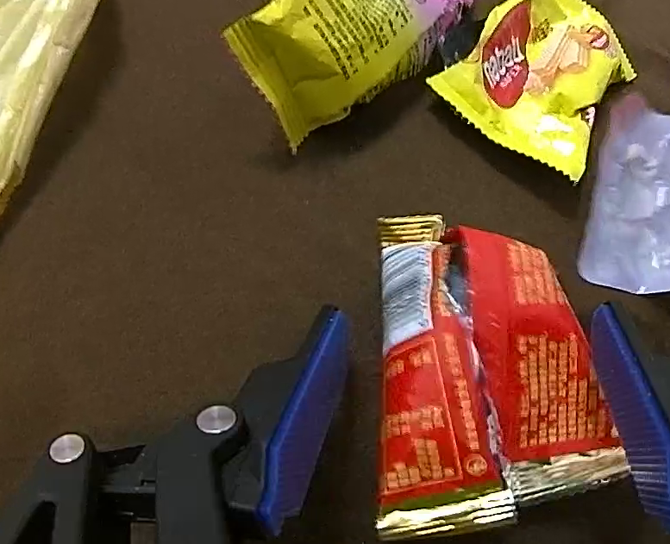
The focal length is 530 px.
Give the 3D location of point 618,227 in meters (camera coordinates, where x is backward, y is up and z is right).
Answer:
(-0.180, 0.015, 0.107)

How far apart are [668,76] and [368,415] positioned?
0.844 feet

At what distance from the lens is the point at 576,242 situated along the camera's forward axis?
17.7 cm

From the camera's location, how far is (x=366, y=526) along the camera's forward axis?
0.125 meters

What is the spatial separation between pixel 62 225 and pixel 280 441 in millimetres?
99

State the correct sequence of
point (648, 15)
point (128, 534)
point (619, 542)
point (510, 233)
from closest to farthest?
point (128, 534) < point (619, 542) < point (510, 233) < point (648, 15)

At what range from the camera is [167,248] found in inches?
5.75

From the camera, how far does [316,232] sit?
6.23 inches

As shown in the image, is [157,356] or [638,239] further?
[638,239]

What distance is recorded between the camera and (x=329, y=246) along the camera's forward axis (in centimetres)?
15.7

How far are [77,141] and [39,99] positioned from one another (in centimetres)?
2.0

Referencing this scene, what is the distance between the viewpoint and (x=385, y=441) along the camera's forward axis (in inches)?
4.63

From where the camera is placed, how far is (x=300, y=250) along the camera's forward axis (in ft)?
0.507

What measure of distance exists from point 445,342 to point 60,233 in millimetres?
110

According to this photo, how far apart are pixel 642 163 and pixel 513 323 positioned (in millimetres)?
112

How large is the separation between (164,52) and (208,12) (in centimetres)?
2.8

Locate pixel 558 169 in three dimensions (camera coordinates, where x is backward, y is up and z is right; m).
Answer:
(-0.189, 0.039, 0.086)

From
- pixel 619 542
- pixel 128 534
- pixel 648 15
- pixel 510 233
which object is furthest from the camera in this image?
pixel 648 15

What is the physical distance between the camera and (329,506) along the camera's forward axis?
12.6 cm

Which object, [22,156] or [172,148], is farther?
[172,148]

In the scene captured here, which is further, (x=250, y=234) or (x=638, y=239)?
(x=638, y=239)

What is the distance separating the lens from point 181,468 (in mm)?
75

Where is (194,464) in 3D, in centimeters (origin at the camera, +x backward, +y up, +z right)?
(-7.6, -2.9, -2.3)
